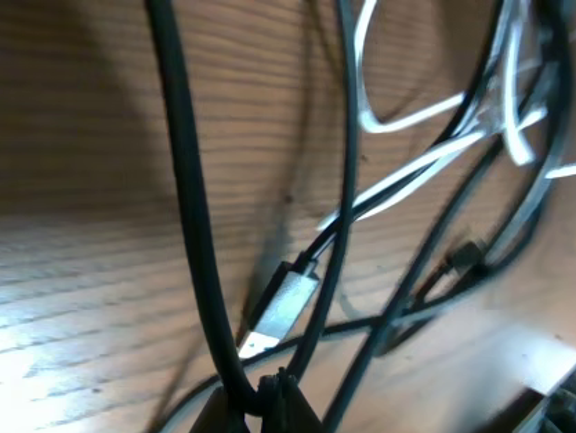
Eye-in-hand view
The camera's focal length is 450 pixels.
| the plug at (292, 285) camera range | 168mm |
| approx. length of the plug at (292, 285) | 38mm |
